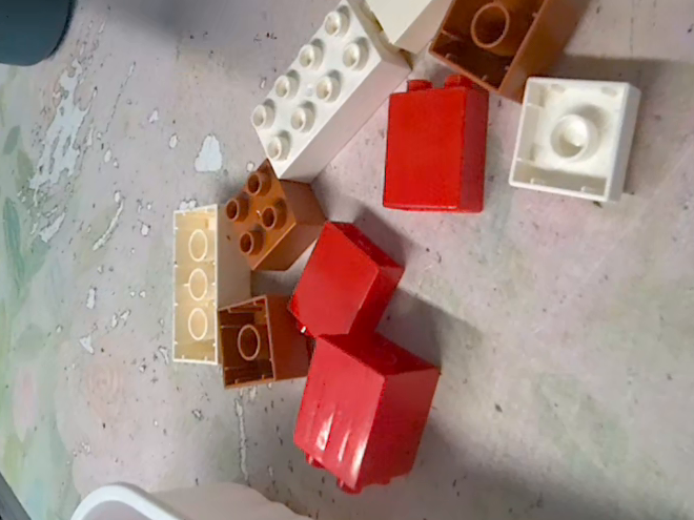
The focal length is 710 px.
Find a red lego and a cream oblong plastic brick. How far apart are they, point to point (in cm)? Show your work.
Red lego: pixel (437, 122), depth ≈ 24.0 cm
Cream oblong plastic brick: pixel (346, 69), depth ≈ 26.8 cm
Offset in the image plane ≈ 3.7 cm
Depth offset = 26.8 − 24.0 = 2.8 cm
Total distance = √(offset in the image plane² + depth offset²) = √(3.7² + 2.8²) = 4.6 cm
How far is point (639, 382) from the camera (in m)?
0.205
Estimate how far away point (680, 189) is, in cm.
20.1
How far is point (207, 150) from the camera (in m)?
0.349
